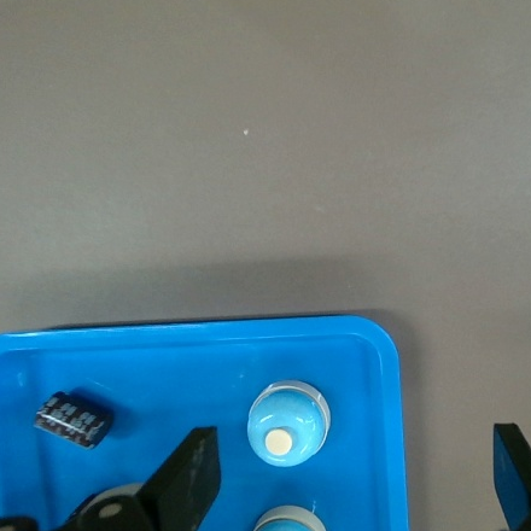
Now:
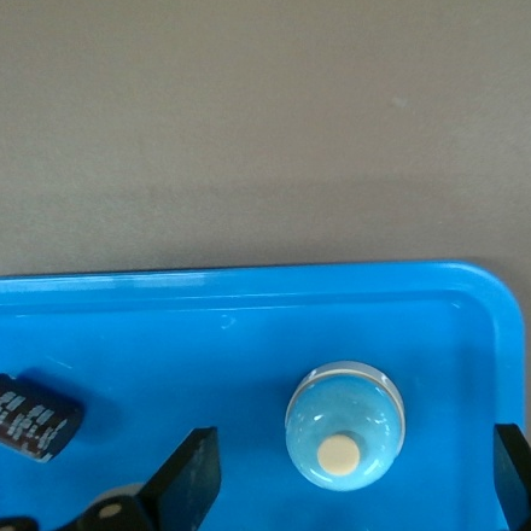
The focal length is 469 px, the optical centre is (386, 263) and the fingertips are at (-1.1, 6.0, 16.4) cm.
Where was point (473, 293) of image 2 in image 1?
[365, 337]
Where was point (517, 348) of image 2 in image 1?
[394, 372]
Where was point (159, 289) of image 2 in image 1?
[163, 336]
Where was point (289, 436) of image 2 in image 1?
[249, 430]
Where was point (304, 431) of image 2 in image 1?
[258, 427]
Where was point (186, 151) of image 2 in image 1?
[180, 241]
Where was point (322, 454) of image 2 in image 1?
[268, 441]
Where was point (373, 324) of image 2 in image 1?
[307, 355]
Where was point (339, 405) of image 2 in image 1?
[280, 410]
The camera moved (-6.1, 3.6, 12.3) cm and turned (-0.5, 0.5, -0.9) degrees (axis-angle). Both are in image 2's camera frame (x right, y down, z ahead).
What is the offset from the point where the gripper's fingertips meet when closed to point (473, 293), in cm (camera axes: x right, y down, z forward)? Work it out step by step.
Match in image 1: (365, 337)
Lens distortion: small
Without the rotation = (365, 337) rotated by (0.5, -0.5, 0.9) degrees = (360, 332)
Disparity in x = 360 - 473 = -113 px
Pixels from centre = 360 - 386 = -26 px
Depth = (focal length * move right - pixels from centre * move ahead) / disparity = (469 * (-6.1) - (-26) * 12.3) / (-113) = (-2860.9 - (-319.8)) / (-113) = -2541.1 / (-113) = 22.5 cm
Right of the camera = (x - centre x) * depth / focal length = (473 - 386) * 22.5 / 469 = 4.2 cm
Down from the camera = (y - centre y) * depth / focal length = (293 - 263) * 22.5 / 469 = 1.4 cm
From the fingertips = (right, down, depth) - fingertips = (4.2, 1.4, 22.5) - (-1.1, 6.0, 16.4) = (5.3, -4.6, 6.1) cm
Between the fingers? no
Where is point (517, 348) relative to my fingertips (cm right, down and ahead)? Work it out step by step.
Match in image 1: (394, 372)
Lens distortion: small
Without the rotation = (394, 372) rotated by (0.5, -0.5, 0.9) degrees = (388, 368)
Disparity in x = 388 - 517 = -129 px
Pixels from centre = 388 - 386 = 2 px
Depth = (focal length * move right - pixels from centre * move ahead) / disparity = (469 * (-6.1) - 2 * 12.3) / (-129) = (-2860.9 - 24.6) / (-129) = -2885.5 / (-129) = 22.4 cm
Right of the camera = (x - centre x) * depth / focal length = (517 - 386) * 22.4 / 469 = 6.3 cm
Down from the camera = (y - centre y) * depth / focal length = (348 - 263) * 22.4 / 469 = 4.1 cm
From the fingertips = (right, down, depth) - fingertips = (6.3, 4.1, 22.4) - (-1.1, 6.0, 16.4) = (7.4, -1.9, 6.0) cm
Between the fingers? no
